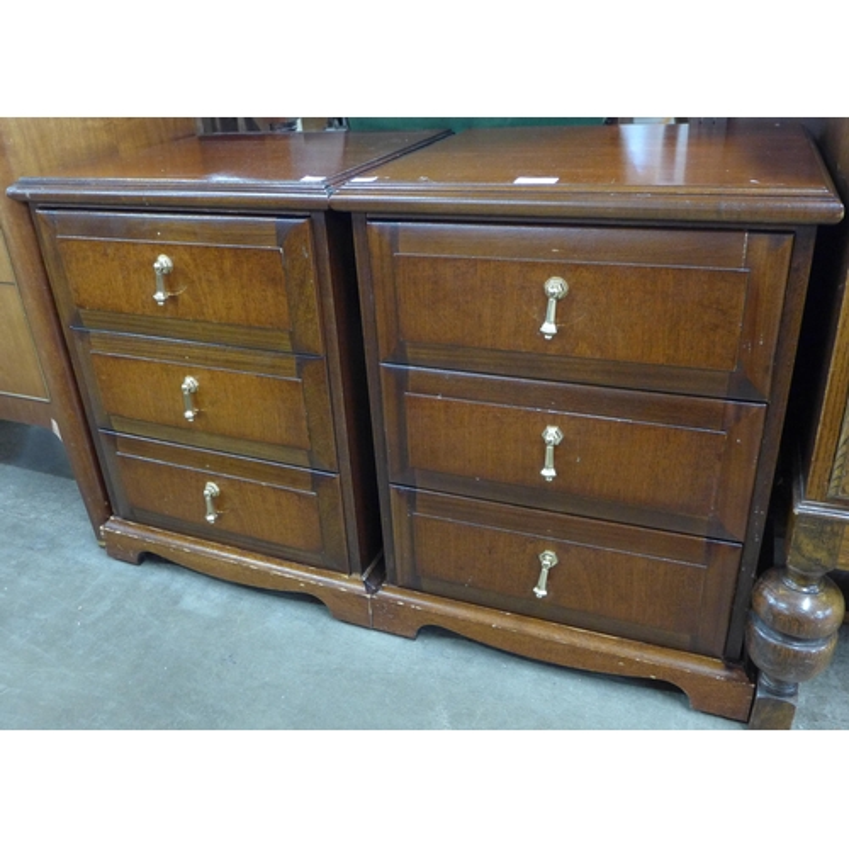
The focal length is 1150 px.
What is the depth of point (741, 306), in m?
1.079
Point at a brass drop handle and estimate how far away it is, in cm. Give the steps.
Pixel: (551, 311)
Endpoints: (547, 338), (557, 277)
Size in the image = √((557 − 547)² + (338 − 277)²) = 62 px
Actual size ≈ 6.1 cm
Distance from the camera = focal length × actual size / size in the image = 1150 × 6.1 / 62 = 113.1 cm
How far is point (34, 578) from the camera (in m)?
1.553
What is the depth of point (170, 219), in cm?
126.5
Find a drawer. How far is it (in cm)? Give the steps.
Pixel: (596, 304)
Endpoints: (376, 291), (780, 314)
Size in the image = √((780 − 376)² + (314 − 291)²) = 405 px
Actual size ≈ 39.8 cm
Distance from the camera = focal length × actual size / size in the image = 1150 × 39.8 / 405 = 113.0 cm
